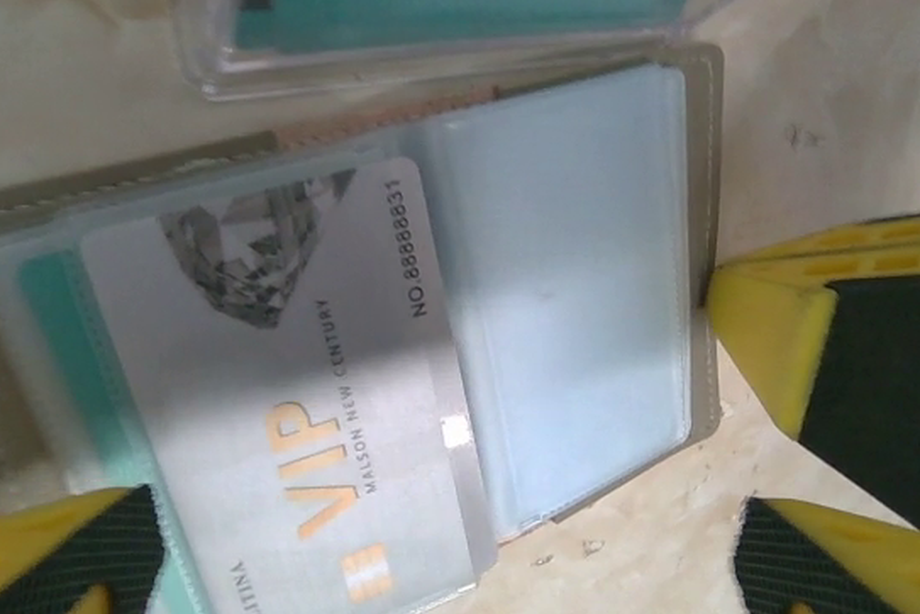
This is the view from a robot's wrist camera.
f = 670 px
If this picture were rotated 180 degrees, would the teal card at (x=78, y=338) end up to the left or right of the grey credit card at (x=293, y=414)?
right
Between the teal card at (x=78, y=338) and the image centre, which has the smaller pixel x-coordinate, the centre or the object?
the object
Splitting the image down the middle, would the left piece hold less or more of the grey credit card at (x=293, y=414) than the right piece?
more
